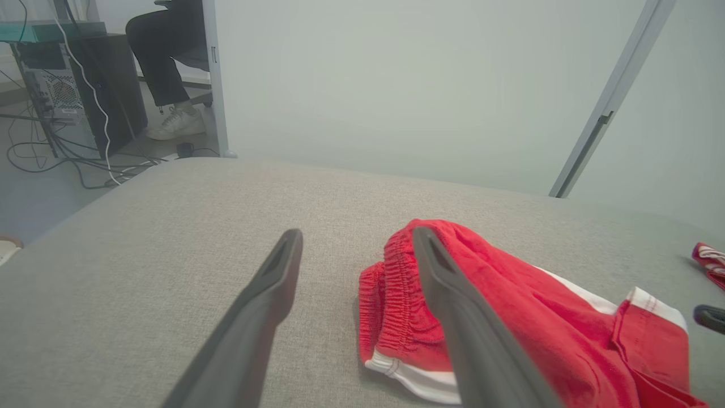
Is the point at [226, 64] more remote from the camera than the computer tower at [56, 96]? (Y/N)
N
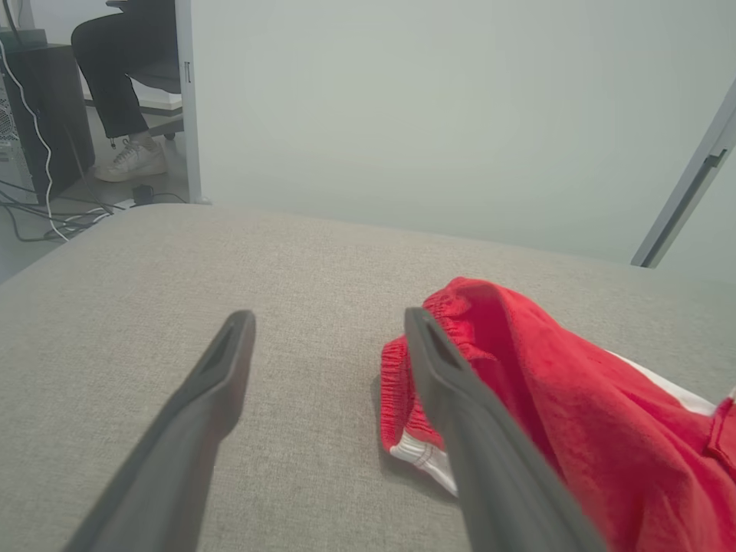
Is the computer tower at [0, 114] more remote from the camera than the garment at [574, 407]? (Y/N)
Y
